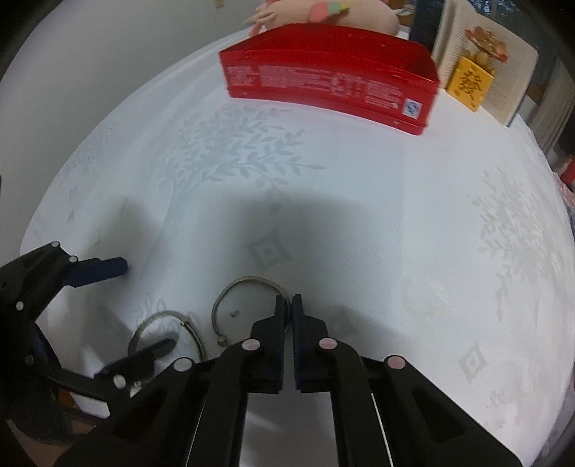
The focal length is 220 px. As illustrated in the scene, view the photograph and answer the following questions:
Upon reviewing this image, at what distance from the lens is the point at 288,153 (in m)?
0.18

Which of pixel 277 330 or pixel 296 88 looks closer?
pixel 277 330

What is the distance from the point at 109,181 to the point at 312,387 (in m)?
0.29

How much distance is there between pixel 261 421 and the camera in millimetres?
96

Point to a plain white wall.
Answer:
[90, 64]

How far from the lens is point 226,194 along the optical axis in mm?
162

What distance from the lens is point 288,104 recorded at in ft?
0.70

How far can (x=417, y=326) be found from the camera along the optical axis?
111 millimetres

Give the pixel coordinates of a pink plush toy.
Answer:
(323,11)

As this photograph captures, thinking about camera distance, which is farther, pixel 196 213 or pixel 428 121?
pixel 428 121

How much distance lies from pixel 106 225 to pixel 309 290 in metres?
0.21

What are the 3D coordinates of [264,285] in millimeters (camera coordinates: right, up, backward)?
(-13, -25, -131)

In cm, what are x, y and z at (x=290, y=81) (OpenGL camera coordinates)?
(0.4, 17.5, -18.8)

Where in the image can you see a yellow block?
(469, 81)

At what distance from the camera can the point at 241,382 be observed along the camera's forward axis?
0.197 feet

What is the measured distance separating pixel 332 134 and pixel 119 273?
8.61 inches

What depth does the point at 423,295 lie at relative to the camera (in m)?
0.12

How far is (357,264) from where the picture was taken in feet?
0.43

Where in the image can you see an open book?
[503,68]

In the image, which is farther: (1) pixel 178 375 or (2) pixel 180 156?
(2) pixel 180 156

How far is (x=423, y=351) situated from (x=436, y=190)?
127mm
